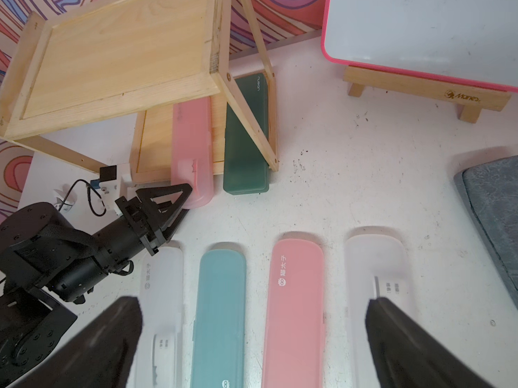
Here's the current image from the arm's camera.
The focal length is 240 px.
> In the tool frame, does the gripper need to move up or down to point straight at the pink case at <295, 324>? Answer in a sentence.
In the gripper's frame, pointing straight at the pink case at <295, 324> requires the gripper to move down.
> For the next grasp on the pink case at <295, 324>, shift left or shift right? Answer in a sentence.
To reach the pink case at <295, 324>, the hand has to go right.
